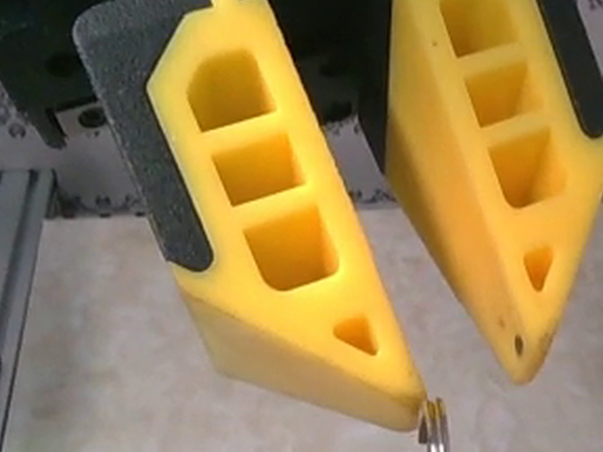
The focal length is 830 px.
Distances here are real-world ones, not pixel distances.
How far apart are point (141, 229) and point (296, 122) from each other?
0.624 m

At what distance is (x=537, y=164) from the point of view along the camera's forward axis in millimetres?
124

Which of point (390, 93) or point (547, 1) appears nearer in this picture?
point (547, 1)

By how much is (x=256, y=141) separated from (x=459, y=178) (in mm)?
31

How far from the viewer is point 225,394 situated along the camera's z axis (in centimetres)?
58.7

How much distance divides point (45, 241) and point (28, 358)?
129 millimetres

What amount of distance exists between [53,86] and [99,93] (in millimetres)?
41

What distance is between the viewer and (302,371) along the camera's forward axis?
11.7cm

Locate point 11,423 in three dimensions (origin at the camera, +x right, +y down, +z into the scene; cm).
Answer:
(-18.6, 13.0, 56.6)

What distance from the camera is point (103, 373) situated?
0.600m

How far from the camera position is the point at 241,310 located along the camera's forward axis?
11.1 cm

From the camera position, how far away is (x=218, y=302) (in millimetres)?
110

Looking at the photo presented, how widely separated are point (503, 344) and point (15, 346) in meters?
0.551

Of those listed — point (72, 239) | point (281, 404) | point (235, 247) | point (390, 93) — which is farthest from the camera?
point (72, 239)

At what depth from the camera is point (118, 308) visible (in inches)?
25.63

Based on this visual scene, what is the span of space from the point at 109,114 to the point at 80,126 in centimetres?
5.1

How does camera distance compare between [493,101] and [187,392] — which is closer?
[493,101]

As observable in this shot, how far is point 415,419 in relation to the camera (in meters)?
0.114

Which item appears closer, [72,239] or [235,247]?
[235,247]

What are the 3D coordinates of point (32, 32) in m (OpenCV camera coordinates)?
(-0.042, -0.031, 0.143)

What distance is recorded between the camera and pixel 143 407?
57.7 centimetres

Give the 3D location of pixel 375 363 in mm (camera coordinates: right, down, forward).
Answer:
(10, 19, 111)

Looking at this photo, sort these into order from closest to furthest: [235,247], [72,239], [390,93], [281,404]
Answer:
[235,247]
[390,93]
[281,404]
[72,239]
